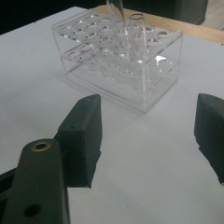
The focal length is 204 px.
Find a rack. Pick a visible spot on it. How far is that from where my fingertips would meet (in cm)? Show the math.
Where the fingertips would meet: pixel (150, 123), depth ≈ 11.2 cm
Rack: pixel (119, 60), depth ≈ 22.4 cm
Forward = object depth - fingertip depth = 22.4 - 11.2 = 11.2 cm
Right of the fingertips ≈ -2.6 cm
Down from the fingertips ≈ -6.3 cm
Straight-line distance = √(forward² + right² + down²) = √(11.2² + (-2.6)² + (-6.3)²) = 13.1 cm
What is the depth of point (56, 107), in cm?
26.3
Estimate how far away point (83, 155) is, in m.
0.077
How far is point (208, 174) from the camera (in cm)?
18.9
